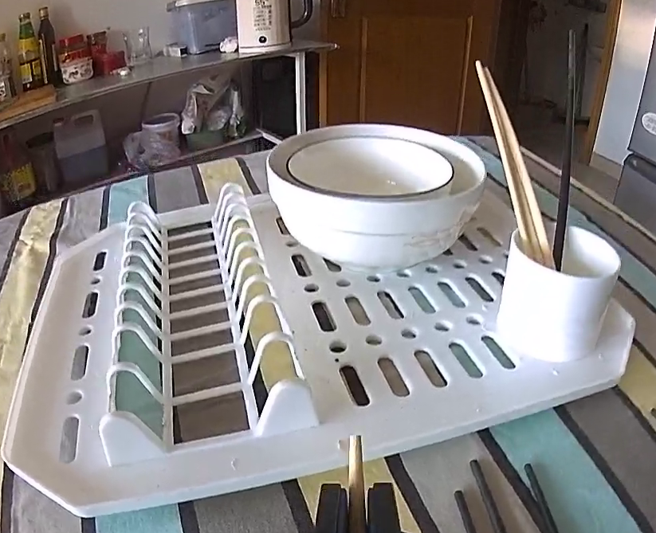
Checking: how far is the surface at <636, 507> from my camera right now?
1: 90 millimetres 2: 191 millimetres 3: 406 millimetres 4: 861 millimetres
2
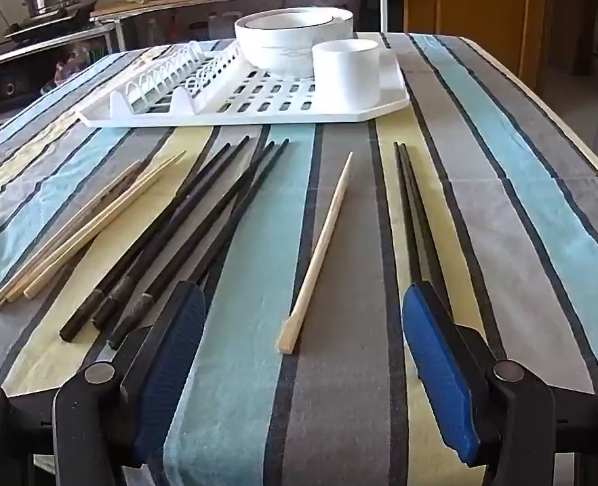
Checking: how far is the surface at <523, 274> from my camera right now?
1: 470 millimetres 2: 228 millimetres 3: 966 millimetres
2
